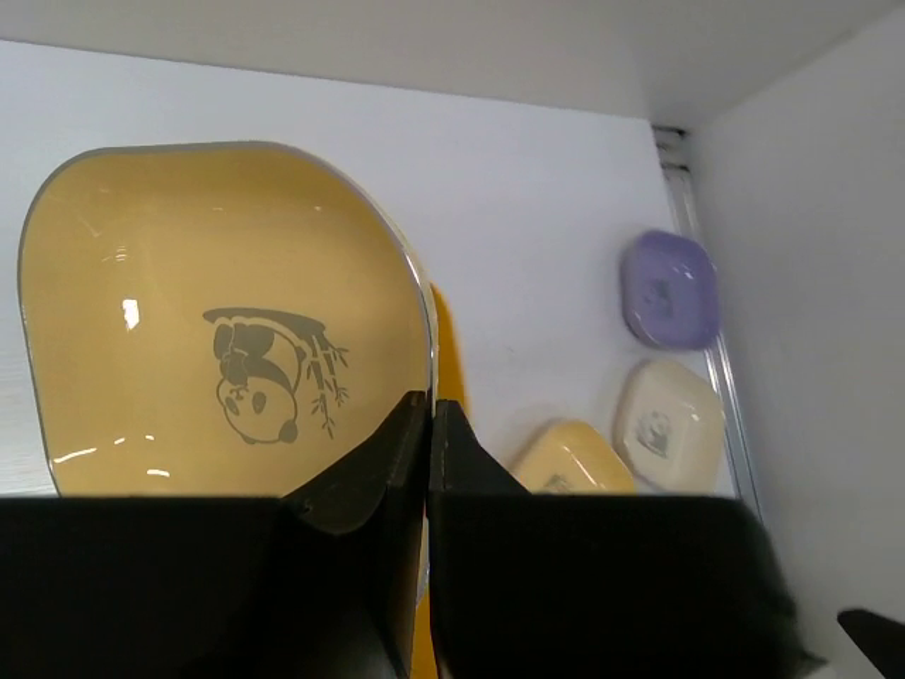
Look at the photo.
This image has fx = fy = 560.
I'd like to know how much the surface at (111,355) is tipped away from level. 17 degrees.
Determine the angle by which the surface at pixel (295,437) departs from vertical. 48 degrees.
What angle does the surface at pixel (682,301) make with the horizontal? 12 degrees.
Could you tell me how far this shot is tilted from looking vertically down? 29 degrees.
